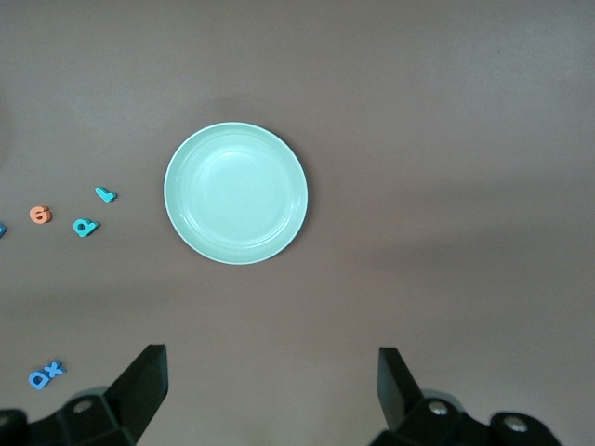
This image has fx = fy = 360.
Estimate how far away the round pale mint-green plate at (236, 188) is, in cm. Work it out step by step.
Physical span ≈ 19.7 cm
Opposite edges: (165, 193), (307, 193)
Span in the image = 307 - 165 = 142 px
Distance from the camera = focal length · physical span / span in the image = 360 · 19.7 / 142 = 49.9 cm
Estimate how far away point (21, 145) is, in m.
0.510
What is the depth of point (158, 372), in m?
0.142
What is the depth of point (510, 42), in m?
0.466
